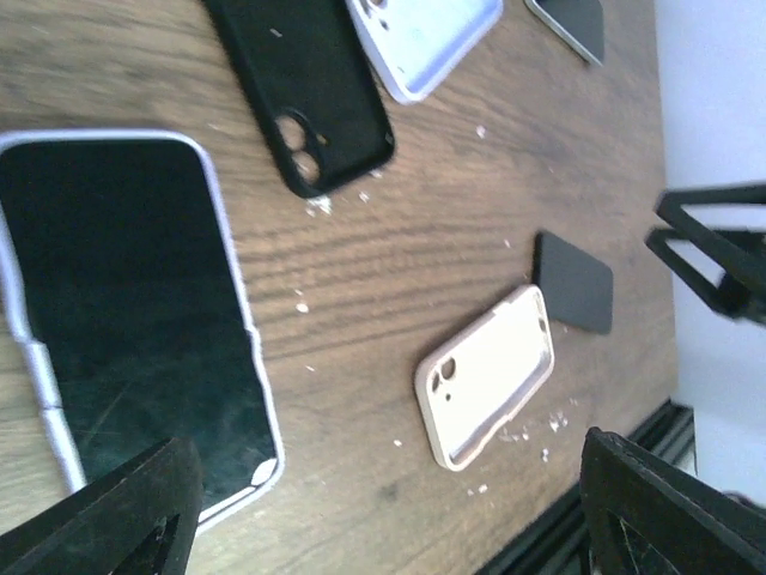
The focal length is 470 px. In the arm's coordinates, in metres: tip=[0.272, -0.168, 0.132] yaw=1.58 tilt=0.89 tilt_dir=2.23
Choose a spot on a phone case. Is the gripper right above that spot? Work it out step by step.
Phone case: at (296, 54)
Going straight down, the gripper lands at: (180, 399)
Offset right in the image ≈ 0.054 m
Offset up in the image ≈ 0.159 m
Image right, in the arm's axes = (cos(yaw), sin(yaw)) = (cos(1.58), sin(1.58)) = (-0.009, 1.000)
Image up, in the arm's axes = (-sin(yaw), cos(yaw)) = (-1.000, -0.009)
Move = offset right · image right + offset up · image up = 0.054 · (-0.009, 1.000) + 0.159 · (-1.000, -0.009) = (-0.159, 0.053) m
New position = tip + move = (0.272, -0.168) + (-0.159, 0.053) = (0.113, -0.115) m
Length of the move = √((-0.159)² + 0.053²) = 0.168 m
Lined up (within 0.02 m)? 0.168 ≥ 0.02, so no
